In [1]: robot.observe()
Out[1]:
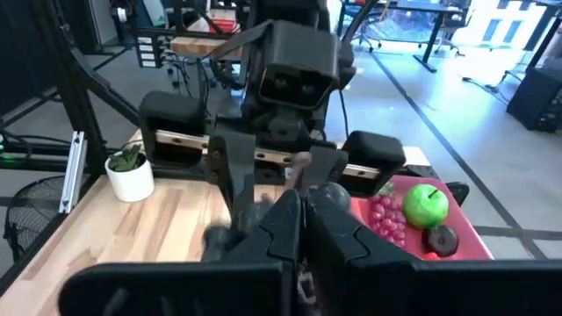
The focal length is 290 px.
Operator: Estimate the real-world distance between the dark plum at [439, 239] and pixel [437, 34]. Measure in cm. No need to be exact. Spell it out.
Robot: four hundred ninety-two centimetres
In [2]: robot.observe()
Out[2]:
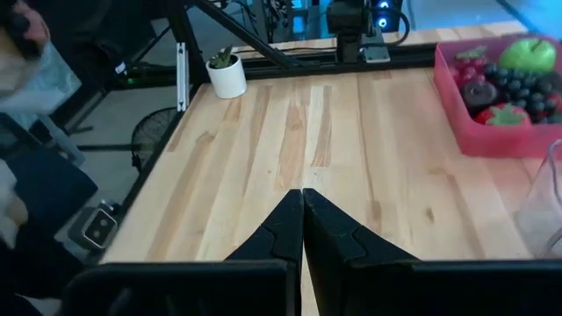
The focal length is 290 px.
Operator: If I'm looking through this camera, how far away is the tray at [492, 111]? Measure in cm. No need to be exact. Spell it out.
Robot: forty centimetres
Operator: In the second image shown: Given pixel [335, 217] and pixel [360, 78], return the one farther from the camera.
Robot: pixel [360, 78]
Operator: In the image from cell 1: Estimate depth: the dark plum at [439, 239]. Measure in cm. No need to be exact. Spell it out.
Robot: forty-seven centimetres
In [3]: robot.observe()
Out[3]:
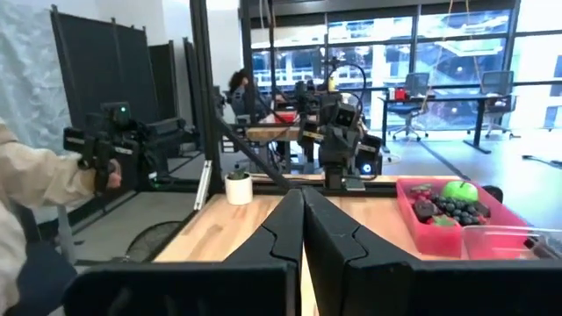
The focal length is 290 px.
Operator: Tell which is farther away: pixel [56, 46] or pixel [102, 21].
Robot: pixel [102, 21]
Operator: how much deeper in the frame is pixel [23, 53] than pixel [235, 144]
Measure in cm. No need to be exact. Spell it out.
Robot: one hundred twenty centimetres
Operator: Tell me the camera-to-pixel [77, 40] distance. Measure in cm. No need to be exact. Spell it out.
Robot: two hundred thirty-eight centimetres
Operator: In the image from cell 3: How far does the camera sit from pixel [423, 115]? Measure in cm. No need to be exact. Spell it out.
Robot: four hundred eighty-one centimetres
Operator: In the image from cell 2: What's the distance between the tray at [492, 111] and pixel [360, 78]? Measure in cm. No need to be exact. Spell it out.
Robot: twenty-seven centimetres
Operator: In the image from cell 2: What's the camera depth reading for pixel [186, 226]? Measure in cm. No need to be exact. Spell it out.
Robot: forty-two centimetres
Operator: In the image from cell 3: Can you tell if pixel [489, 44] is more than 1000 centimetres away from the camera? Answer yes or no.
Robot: no
